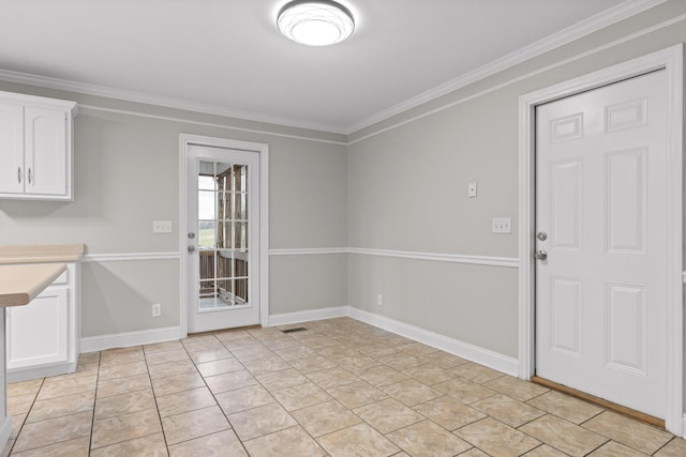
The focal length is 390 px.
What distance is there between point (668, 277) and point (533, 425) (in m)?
1.08

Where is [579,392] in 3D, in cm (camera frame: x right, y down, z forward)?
(154, 107, 257)

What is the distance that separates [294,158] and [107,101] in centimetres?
190

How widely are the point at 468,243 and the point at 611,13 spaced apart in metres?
1.78

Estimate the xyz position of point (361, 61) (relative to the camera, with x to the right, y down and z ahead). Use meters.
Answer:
(0.14, -1.28, 3.01)

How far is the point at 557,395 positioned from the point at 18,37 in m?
4.28

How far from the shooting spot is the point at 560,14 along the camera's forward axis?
236 centimetres

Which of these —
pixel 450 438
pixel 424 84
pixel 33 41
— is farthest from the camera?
pixel 424 84

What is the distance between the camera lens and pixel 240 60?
9.82 feet

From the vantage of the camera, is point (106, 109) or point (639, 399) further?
point (106, 109)

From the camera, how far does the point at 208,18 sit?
240 cm

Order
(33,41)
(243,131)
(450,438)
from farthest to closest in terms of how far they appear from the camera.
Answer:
(243,131)
(33,41)
(450,438)

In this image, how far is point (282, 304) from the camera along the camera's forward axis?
4504mm

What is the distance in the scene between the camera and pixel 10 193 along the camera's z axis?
118 inches

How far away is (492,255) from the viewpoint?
3092mm

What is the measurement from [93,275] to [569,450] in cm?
377

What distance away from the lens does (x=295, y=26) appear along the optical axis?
2.37 meters

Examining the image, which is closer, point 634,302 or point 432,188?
point 634,302

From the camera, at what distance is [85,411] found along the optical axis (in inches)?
93.4

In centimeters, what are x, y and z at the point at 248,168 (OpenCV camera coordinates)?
(-105, -67, 437)

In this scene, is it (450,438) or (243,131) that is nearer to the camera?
(450,438)

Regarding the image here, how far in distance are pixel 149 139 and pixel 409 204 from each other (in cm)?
260

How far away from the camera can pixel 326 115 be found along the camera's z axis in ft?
14.3
